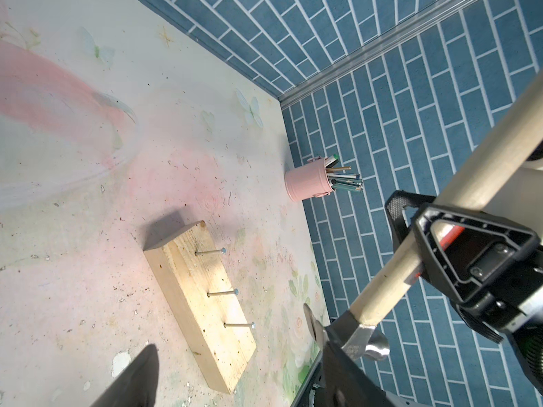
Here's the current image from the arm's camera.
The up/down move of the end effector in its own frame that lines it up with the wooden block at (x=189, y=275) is 10.1 centimetres down.
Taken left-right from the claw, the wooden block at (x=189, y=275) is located 6.2 centimetres left.
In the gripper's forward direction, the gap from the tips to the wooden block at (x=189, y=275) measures 15.8 centimetres.
